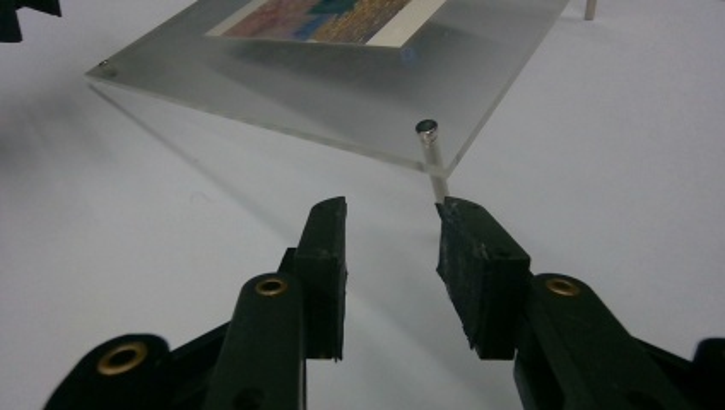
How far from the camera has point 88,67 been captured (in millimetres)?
334

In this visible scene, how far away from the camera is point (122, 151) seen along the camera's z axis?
25.6cm

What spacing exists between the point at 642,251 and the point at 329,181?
15.5 centimetres

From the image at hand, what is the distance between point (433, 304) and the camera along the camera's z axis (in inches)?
6.40

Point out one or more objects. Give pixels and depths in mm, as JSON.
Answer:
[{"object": "metal pin", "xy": [431, 158], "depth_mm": 212}]

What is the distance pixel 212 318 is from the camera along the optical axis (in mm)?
173

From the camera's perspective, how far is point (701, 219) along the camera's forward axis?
16.8 cm

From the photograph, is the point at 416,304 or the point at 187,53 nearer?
the point at 416,304

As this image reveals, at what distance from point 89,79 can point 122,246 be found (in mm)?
204

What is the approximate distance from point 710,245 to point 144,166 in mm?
309

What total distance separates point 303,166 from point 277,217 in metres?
0.038

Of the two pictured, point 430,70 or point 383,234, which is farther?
point 430,70

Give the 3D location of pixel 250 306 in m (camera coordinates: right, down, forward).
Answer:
(-0.019, 0.018, 0.065)

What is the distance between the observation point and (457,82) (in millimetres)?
247

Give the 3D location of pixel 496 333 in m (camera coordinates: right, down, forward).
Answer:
(0.028, 0.027, 0.076)

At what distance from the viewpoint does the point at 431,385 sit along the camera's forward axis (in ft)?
0.473

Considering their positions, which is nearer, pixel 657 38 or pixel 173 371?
pixel 173 371

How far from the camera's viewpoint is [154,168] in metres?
0.241
